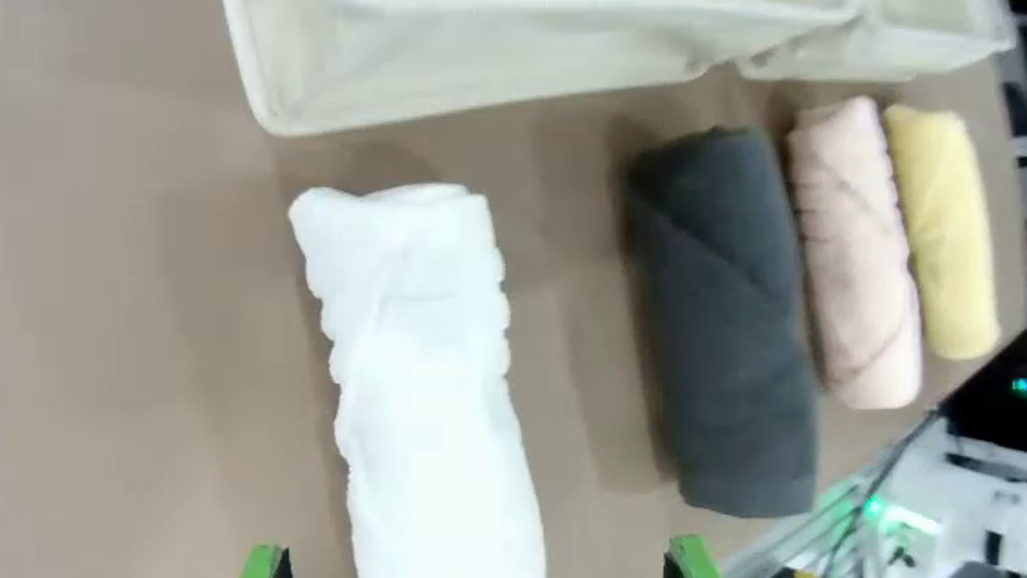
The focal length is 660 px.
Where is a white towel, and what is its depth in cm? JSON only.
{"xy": [426, 438], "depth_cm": 25.3}
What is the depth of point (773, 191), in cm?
31.6
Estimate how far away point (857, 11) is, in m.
0.264
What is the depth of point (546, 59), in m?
0.271
